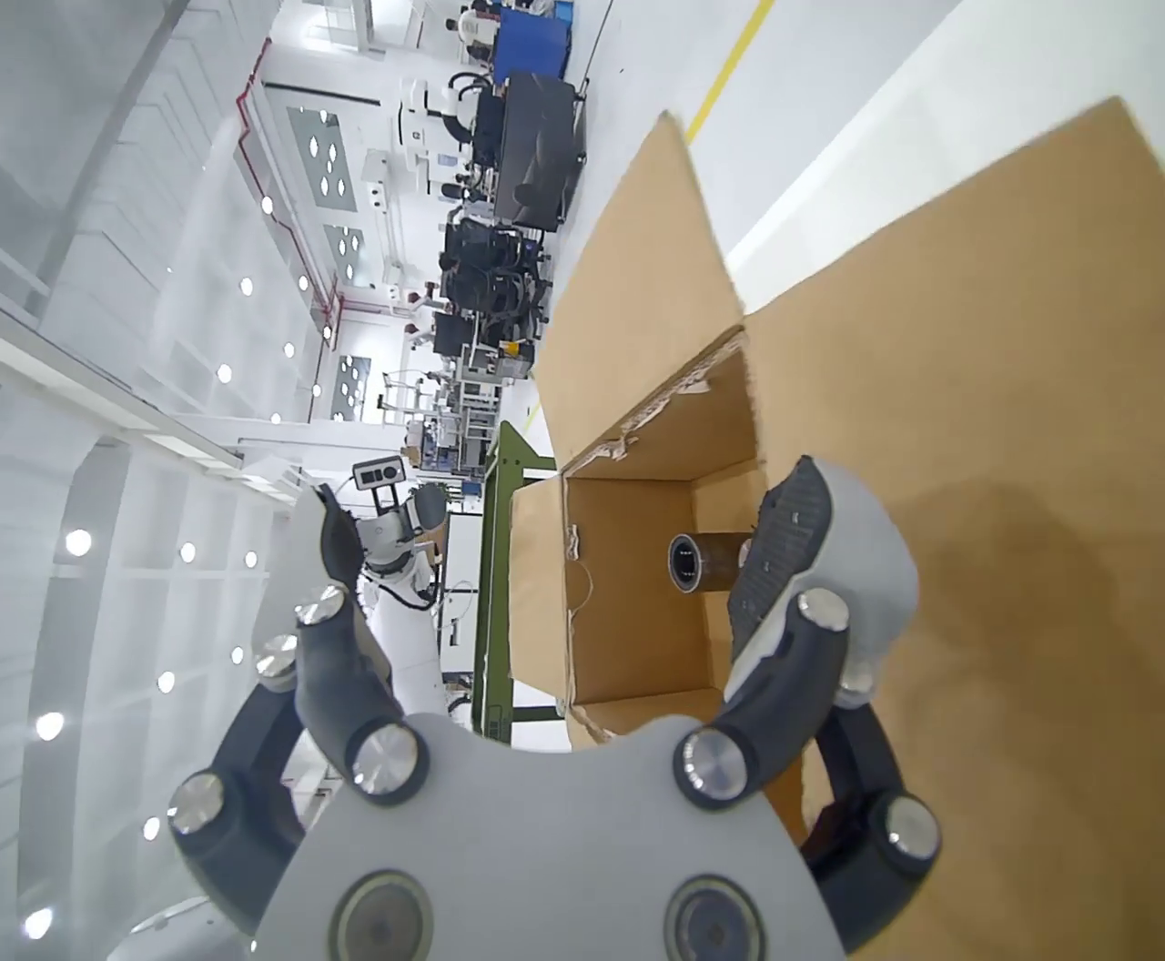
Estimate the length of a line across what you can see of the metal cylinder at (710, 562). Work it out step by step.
Actual size ~ 4.8 cm
Opposite edges: (709, 533), (711, 591)
Apparent size = sqrt((711 - 709)**2 + (591 - 533)**2) = 58 px
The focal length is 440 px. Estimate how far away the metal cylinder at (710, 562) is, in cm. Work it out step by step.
Depth = focal length * actual size / apparent size = 440 * 4.8 / 58 = 36.4 cm
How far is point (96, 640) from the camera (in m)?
3.850
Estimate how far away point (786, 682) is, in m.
0.066
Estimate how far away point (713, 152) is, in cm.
159.1
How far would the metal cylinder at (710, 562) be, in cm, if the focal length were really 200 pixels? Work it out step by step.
Depth = focal length * actual size / apparent size = 200 * 4.8 / 58 = 16.6 cm
